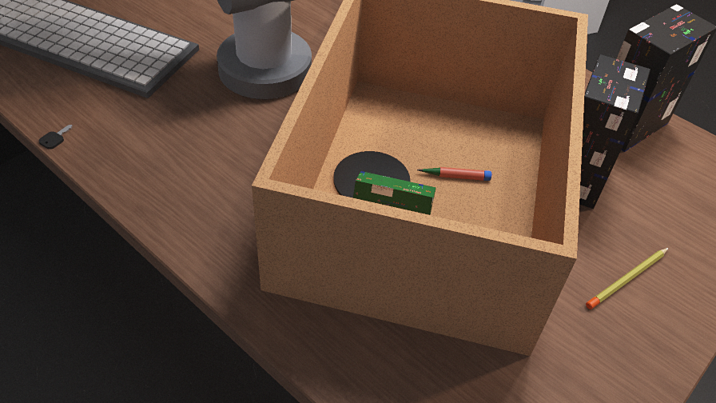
The depth of the pencil at (x=625, y=279) is 31.3 inches.
In this image, the depth of the marker at (x=459, y=173) is roughly 35.0 inches.
The surface at (x=78, y=199) appears at a camera distance of 69.3 inches.
Relative to the camera, the box at (x=669, y=63) sits at a depth of 33.4 inches.
Measured from the camera, the farther of the surface at (x=33, y=371) and the key at (x=53, y=137) is the surface at (x=33, y=371).
In this image, the depth of the surface at (x=549, y=137) is roughly 34.6 inches.
Seen from the camera, the surface at (x=517, y=44) lies at a depth of 35.8 inches.
Subtracting the depth of the surface at (x=432, y=221) from that of the surface at (x=360, y=79) gives 15.4 inches.
